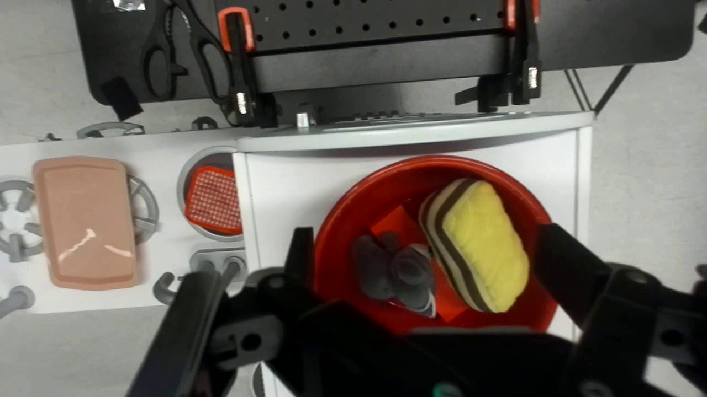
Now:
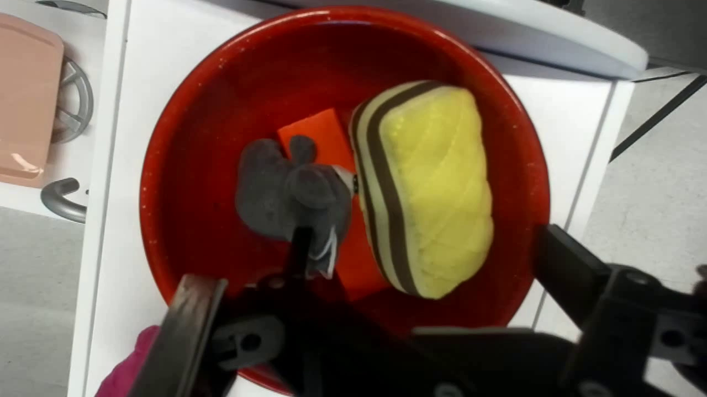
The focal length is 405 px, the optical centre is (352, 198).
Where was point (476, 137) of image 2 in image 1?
[500, 211]
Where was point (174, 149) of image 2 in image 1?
[317, 267]
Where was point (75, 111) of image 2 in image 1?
[145, 215]
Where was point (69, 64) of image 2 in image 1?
[132, 179]
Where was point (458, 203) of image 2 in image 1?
[501, 253]
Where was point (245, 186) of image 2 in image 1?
[361, 273]
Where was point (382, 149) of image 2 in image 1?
[448, 237]
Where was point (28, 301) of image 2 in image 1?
[126, 378]
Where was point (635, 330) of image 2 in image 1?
on the gripper
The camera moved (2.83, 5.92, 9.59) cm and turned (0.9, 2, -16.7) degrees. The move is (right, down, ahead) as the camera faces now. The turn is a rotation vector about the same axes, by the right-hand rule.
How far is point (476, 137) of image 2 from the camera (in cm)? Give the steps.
In image 1: (500, 211)
Lens distortion: small
Corrected for the turn = (500, 211) rotated by (-0.9, -2, 16.7) degrees = (474, 257)
Disparity in y = 257 - 137 = 120 px
Pixels from centre = 257 - 198 = 59 px
Depth = (focal length * move down - pixels from centre * move ahead) / disparity = (405 * 5.92 - 59 * 9.59) / 120 = (2397.6 - 565.81) / 120 = 1831.79 / 120 = 15.3 cm
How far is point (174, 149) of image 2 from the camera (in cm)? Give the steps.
In image 1: (317, 267)
Lens distortion: small
Corrected for the turn = (317, 267) rotated by (-0.9, -2, 16.7) degrees = (283, 259)
Disparity in y = 259 - 149 = 110 px
Pixels from centre = 259 - 198 = 61 px
Depth = (focal length * move down - pixels from centre * move ahead) / disparity = (405 * 5.92 - 61 * 9.59) / 110 = (2397.6 - 584.99) / 110 = 1812.61 / 110 = 16.5 cm
